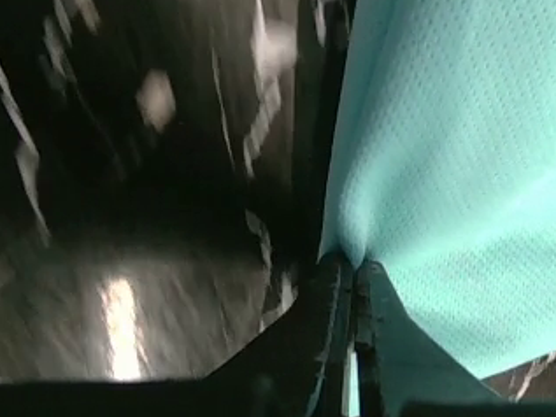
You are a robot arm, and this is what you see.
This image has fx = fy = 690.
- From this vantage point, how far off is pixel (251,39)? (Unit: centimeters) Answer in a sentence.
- The range from the camera to pixel (251,39) is 11.3 centimeters.
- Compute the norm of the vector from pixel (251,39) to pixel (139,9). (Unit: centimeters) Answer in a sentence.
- distance from pixel (251,39) to pixel (139,9) is roughly 1.9 centimeters
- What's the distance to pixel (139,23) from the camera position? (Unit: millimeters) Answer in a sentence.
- Pixel (139,23) lies at roughly 104 millimeters from the camera.
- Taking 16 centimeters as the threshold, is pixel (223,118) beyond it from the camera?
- No
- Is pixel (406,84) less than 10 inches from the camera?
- Yes
